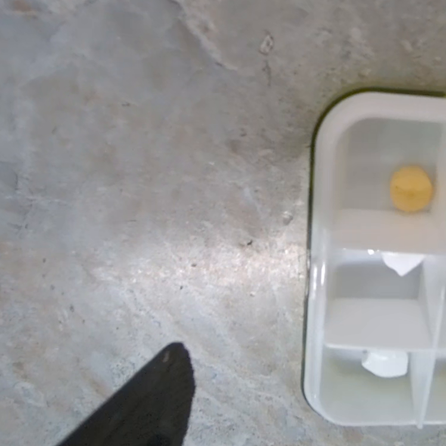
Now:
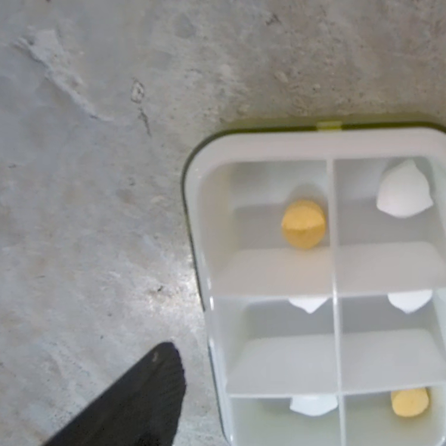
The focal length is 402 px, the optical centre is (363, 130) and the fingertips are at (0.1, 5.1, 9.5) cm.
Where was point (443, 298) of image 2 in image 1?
out of view
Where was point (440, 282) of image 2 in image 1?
out of view
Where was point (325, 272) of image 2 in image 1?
[429, 235]
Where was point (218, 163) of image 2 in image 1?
[359, 116]
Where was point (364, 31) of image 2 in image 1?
out of view
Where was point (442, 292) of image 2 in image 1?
out of view
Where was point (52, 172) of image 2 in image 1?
[165, 115]
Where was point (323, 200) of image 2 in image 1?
[431, 167]
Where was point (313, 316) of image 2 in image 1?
[402, 279]
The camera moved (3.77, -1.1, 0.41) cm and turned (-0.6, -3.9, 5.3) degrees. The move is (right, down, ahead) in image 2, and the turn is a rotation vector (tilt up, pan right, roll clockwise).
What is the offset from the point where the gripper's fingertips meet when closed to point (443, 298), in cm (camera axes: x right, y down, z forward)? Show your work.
Same point in image 1: out of view, so can't triangulate
Depth ≈ 11.2 cm
Right of the camera ≈ 2.2 cm
Down from the camera ≈ 4.3 cm
Offset = (right, down, depth) − fingertips = (2.2, 4.3, 11.2) − (0.1, 5.1, 9.5) = (2.1, -0.8, 1.7) cm
Between the fingers? no
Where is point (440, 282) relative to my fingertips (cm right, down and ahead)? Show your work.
Same point in image 1: out of view, so can't triangulate
Depth ≈ 10.2 cm
Right of the camera ≈ 2.0 cm
Down from the camera ≈ 3.6 cm
Offset = (right, down, depth) − fingertips = (2.0, 3.6, 10.2) − (0.1, 5.1, 9.5) = (1.9, -1.5, 0.7) cm
Between the fingers? maybe
